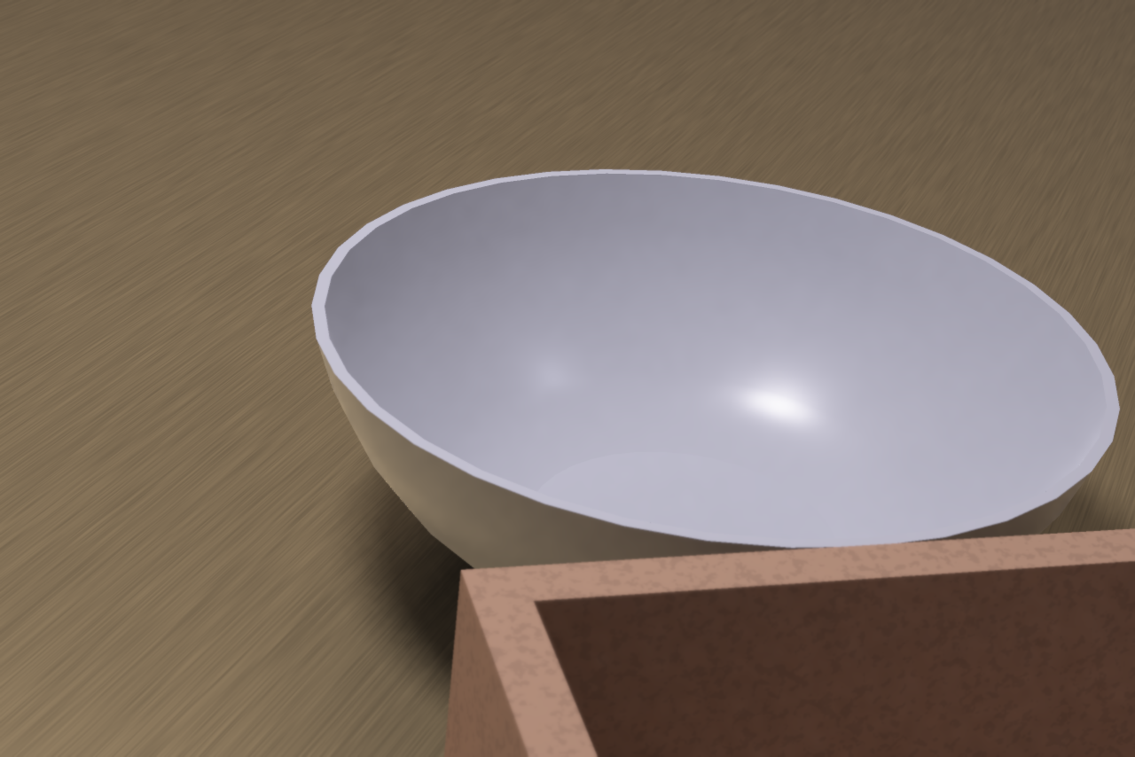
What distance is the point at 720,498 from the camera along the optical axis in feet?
1.679

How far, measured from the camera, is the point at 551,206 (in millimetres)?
541

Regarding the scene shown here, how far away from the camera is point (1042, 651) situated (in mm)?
375

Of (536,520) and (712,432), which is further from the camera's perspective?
(712,432)

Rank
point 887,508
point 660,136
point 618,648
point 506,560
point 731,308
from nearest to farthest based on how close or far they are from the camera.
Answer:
point 618,648 < point 506,560 < point 887,508 < point 731,308 < point 660,136

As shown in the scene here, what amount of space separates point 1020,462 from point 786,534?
62 mm

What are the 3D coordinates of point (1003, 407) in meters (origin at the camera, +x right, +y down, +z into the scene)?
(0.112, 0.007, 0.501)

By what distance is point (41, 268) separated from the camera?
599 mm

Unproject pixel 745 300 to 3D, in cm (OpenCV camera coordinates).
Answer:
(5.0, -2.2, 55.1)

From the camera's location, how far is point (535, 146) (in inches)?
28.75

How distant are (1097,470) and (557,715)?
28.9 centimetres

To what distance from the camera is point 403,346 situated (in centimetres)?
50.2

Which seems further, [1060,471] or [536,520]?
[1060,471]

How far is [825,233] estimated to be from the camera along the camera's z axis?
0.546 metres

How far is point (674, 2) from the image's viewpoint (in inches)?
35.78

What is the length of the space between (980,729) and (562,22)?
541 mm

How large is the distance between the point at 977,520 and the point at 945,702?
4.3 centimetres

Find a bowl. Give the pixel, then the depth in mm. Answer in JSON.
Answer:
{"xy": [700, 372], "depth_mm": 547}
